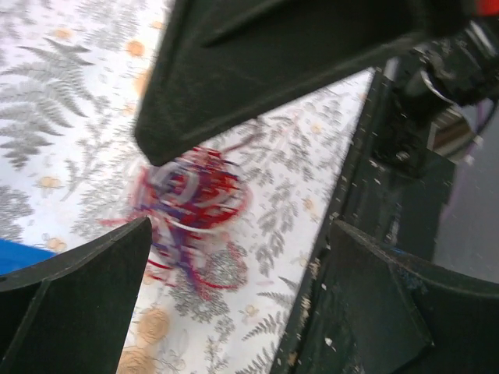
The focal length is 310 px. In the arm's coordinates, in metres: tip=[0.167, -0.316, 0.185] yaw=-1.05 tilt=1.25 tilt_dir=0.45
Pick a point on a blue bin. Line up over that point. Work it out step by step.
Blue bin: pixel (16, 256)
Going straight down, the gripper lands at: (206, 266)
Error right in the image ~ -0.162 m
Error up in the image ~ -0.001 m
Image right, in the arm's axes = (cos(yaw), sin(yaw)) = (cos(-1.05), sin(-1.05)) = (0.498, -0.867)
Image up, in the arm's axes = (-sin(yaw), cos(yaw)) = (0.867, 0.498)
Move = error right * image right + error up * image up = -0.162 * (0.498, -0.867) + (-0.001) * (0.867, 0.498) = (-0.082, 0.140) m
Goal = tip + move = (0.167, -0.316) + (-0.082, 0.140) = (0.085, -0.176) m
Distance to move = sqrt((-0.082)**2 + 0.140**2) = 0.162 m
Lined up to begin with (within 0.02 m)? 0.162 >= 0.02, so no
